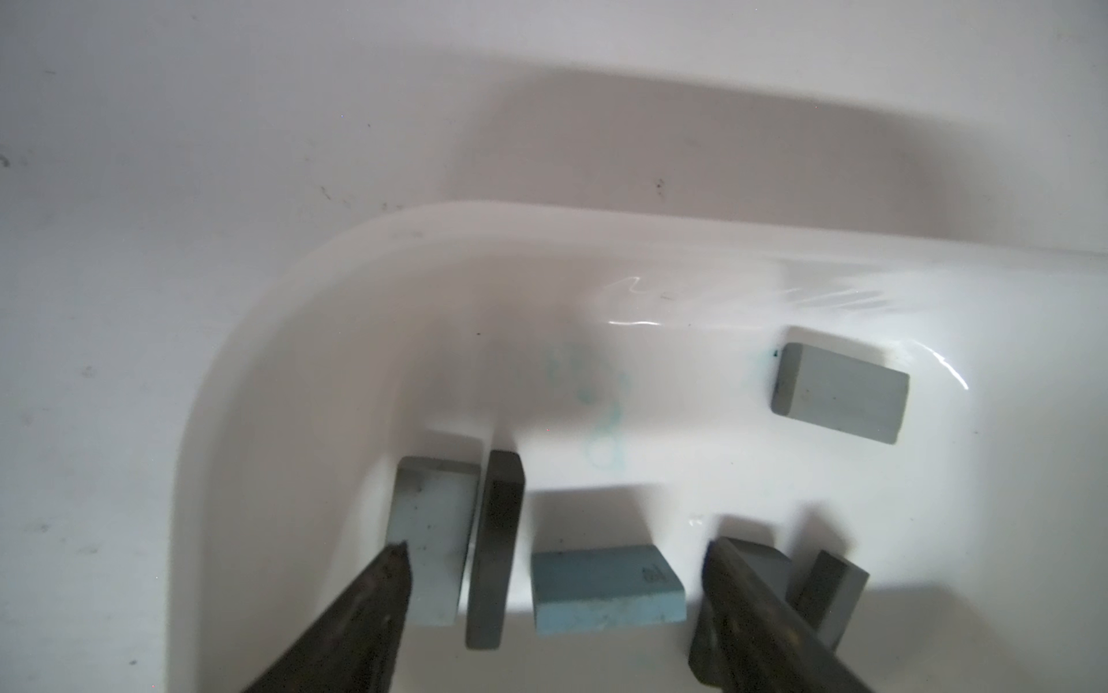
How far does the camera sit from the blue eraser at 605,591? Roughly 11.6 cm from the viewpoint.
